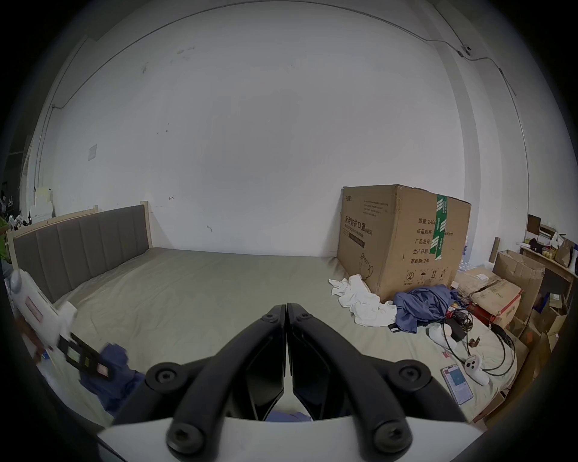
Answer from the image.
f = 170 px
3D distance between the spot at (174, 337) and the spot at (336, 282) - 716 mm
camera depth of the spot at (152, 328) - 387 mm
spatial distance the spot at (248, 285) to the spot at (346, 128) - 1153 mm
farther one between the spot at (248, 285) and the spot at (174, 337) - The spot at (248, 285)
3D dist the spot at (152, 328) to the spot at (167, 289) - 265 mm
